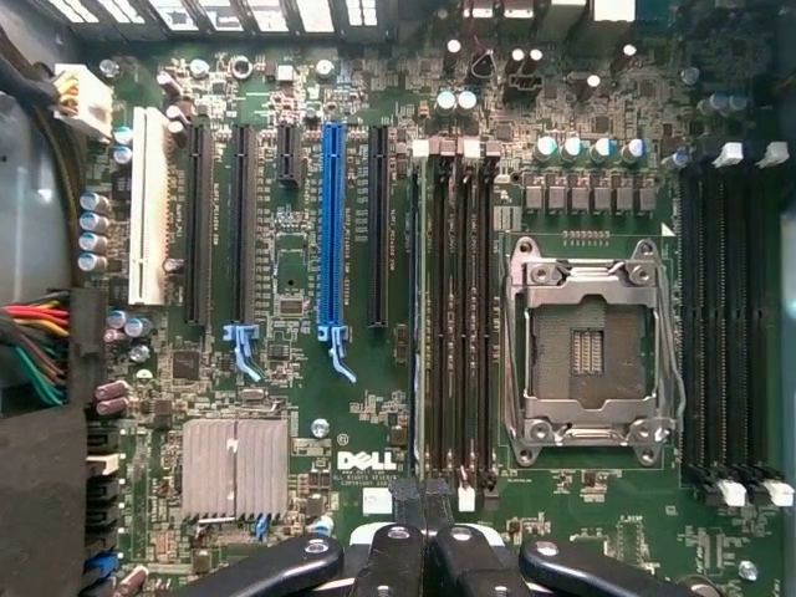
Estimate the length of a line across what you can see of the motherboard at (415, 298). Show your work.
Actual size ≈ 30.6 cm
Endpoints: (110, 298), (777, 298)
Apparent size = 777 − 110 = 667 px
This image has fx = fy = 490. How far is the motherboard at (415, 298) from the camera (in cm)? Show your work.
Depth = focal length × actual size ÷ apparent size = 490 × 30.6 ÷ 667 = 22.5 cm
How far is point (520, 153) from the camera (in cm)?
22.7
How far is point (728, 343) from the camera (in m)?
0.223
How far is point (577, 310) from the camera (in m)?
0.221
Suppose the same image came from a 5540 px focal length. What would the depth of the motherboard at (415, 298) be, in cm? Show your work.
Depth = focal length × actual size ÷ apparent size = 5540 × 30.6 ÷ 667 = 254.2 cm
